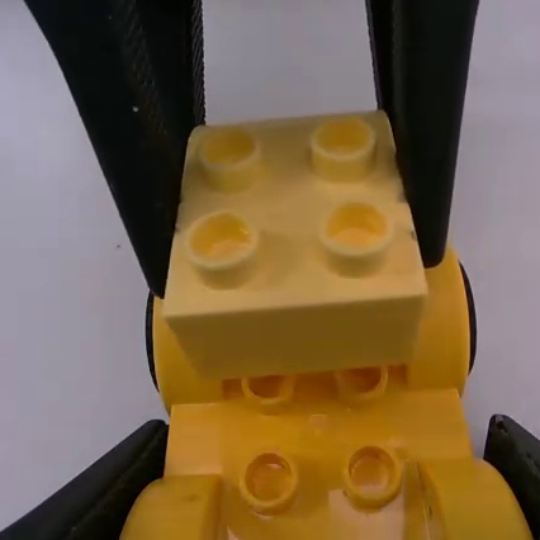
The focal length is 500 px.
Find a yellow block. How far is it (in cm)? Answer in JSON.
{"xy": [294, 276], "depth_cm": 6.4}
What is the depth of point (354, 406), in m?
0.083
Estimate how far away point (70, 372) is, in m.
0.113
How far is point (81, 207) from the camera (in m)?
0.143
